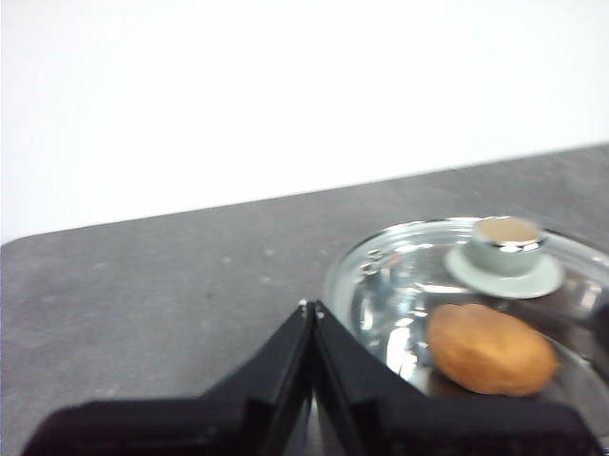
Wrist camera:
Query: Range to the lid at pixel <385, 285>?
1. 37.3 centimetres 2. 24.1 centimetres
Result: 1
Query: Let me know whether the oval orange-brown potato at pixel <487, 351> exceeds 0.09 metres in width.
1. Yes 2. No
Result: 2
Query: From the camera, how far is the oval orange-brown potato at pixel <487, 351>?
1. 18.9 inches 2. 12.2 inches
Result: 2
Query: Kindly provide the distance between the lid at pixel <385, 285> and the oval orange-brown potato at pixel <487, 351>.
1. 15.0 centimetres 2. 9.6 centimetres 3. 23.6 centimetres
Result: 2
